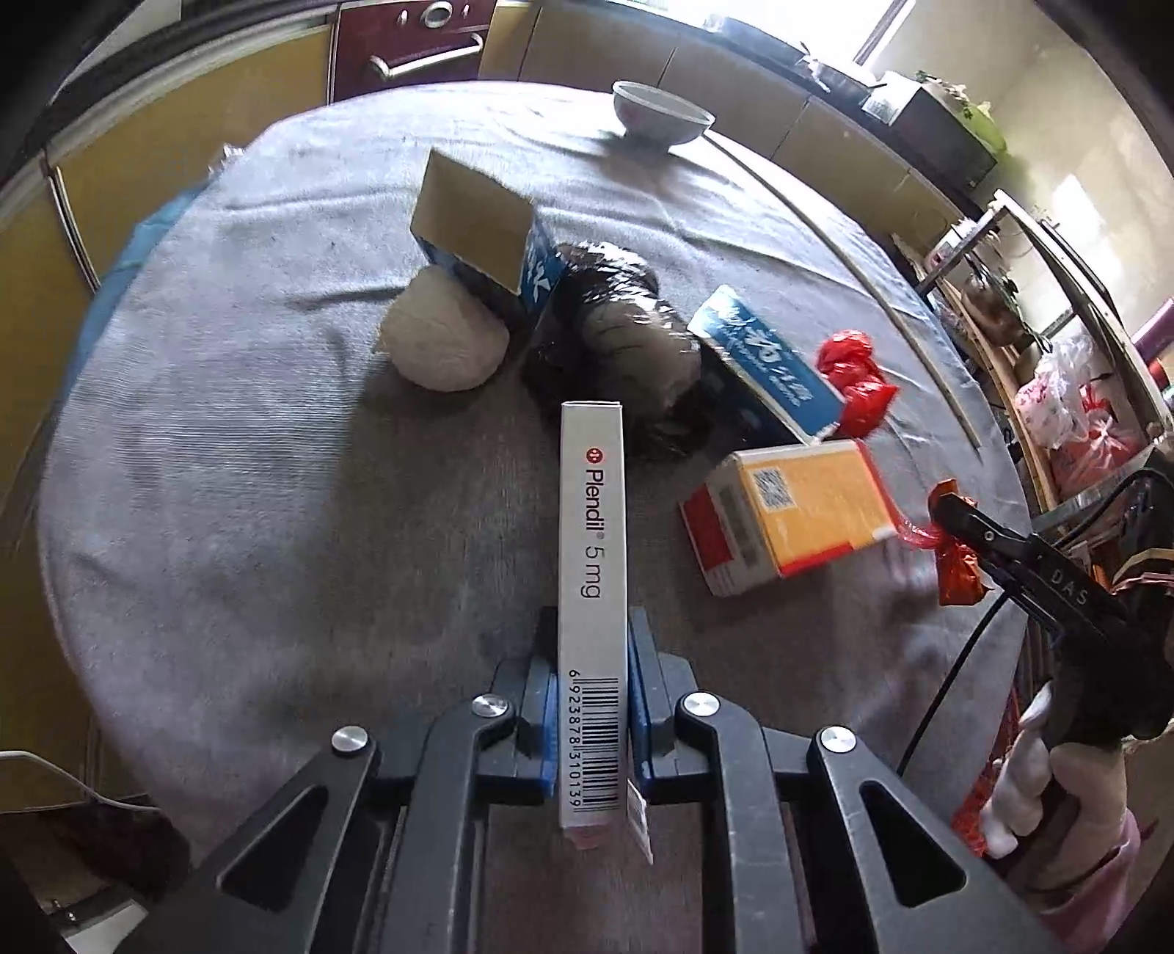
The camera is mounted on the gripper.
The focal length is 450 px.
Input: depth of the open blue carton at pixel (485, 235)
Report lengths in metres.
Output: It's about 0.138 metres away.
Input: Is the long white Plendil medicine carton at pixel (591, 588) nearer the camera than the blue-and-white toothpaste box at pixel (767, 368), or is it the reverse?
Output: Closer: the long white Plendil medicine carton
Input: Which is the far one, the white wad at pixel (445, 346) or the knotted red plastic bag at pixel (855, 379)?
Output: The more distant is the knotted red plastic bag.
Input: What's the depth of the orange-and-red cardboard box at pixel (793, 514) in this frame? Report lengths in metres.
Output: I'd estimate 0.148 metres.
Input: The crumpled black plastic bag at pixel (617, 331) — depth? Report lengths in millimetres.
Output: It's 157 millimetres away.
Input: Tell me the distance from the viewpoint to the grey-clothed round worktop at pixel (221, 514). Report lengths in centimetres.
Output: Depth: 13.3 centimetres.
